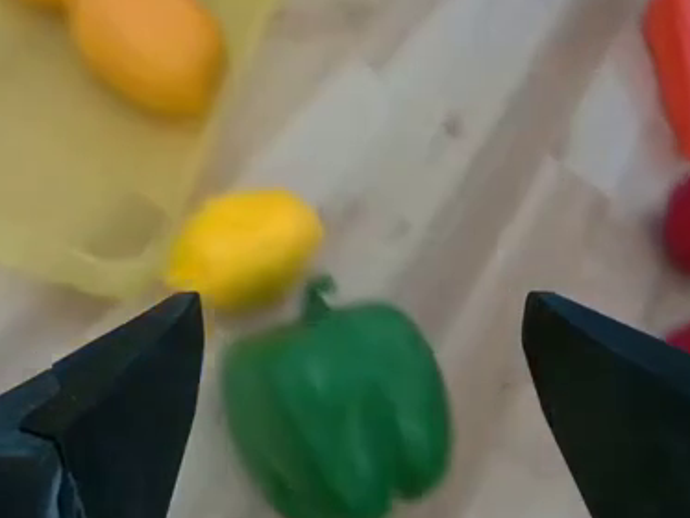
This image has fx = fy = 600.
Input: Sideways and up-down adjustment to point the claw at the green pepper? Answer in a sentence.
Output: For the TCP to aim directly at the green pepper, the required in-plane correction is 0.2 centimetres left and 6.4 centimetres down.
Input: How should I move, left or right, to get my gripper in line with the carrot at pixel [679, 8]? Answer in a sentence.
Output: From the hand's current position, the carrot is to the right.
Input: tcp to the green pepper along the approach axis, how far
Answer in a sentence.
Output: The along-axis distance from the fingertips to the green pepper works out to 6.8 centimetres.
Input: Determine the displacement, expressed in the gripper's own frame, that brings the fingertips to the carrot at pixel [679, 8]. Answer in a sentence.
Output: Measured from the fingertips in the gripper's own frame, the carrot at pixel [679, 8] lies 24.3 centimetres right, 5.3 centimetres up and 33.6 centimetres forward.
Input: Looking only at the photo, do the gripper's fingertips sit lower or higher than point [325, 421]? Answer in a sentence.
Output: The gripper's fingertips are higher in the photo.
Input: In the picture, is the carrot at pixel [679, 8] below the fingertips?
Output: No.
